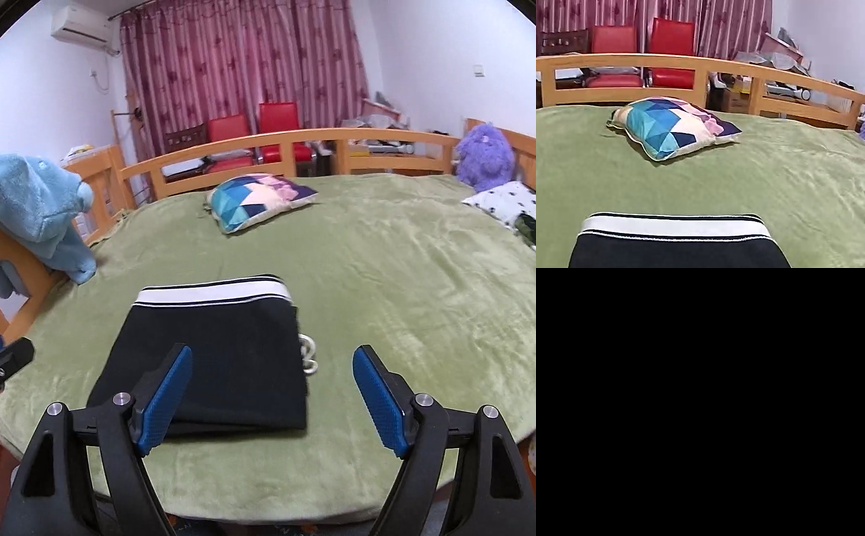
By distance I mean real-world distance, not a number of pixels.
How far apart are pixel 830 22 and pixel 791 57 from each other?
1.556 feet

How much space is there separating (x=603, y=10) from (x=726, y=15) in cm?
105.7

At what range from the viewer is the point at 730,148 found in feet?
3.11

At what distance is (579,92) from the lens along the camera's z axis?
113.6 centimetres

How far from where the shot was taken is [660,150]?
763 millimetres

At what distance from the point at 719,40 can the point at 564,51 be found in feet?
4.36

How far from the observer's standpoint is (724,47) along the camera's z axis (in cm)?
259.3

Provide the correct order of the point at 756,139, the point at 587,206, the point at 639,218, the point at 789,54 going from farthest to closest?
the point at 789,54
the point at 756,139
the point at 587,206
the point at 639,218

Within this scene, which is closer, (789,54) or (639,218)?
(639,218)

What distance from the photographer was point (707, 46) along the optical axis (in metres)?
2.55

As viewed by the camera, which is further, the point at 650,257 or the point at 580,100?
the point at 580,100

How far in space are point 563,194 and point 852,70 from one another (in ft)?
6.57

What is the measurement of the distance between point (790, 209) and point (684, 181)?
26.9cm

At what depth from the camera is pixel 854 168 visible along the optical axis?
1.04 meters

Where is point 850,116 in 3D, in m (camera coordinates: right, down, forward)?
(0.866, -0.156, 1.511)

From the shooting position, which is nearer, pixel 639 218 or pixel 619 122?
pixel 639 218

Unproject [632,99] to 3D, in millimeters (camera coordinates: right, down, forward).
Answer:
(-283, -151, 1207)

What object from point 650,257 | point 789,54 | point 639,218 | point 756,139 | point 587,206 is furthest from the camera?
point 789,54

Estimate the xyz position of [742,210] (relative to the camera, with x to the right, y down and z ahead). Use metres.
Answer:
(0.095, 0.164, 0.614)

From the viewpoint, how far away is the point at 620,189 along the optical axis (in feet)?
2.04

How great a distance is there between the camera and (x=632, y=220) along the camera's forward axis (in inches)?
15.86

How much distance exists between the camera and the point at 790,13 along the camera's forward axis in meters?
2.60

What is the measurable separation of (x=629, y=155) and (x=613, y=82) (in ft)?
3.83
